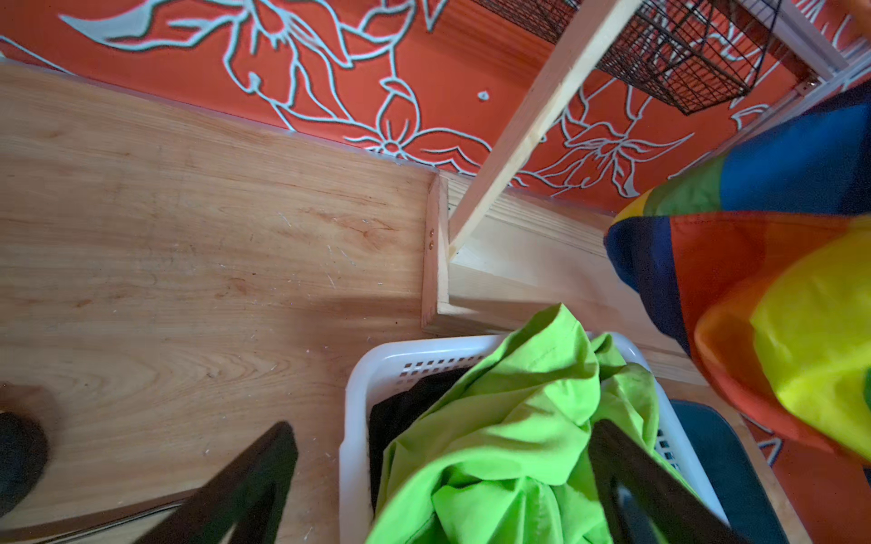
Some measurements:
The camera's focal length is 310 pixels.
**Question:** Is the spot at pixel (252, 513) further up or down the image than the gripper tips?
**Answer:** Down.

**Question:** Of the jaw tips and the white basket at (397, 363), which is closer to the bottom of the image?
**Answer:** The jaw tips.

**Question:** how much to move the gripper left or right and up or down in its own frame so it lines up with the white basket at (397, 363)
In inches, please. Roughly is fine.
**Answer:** 1 to the left and 4 down

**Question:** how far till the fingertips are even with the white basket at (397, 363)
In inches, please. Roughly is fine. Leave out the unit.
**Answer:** 5

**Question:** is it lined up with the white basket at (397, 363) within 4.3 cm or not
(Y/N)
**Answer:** N.

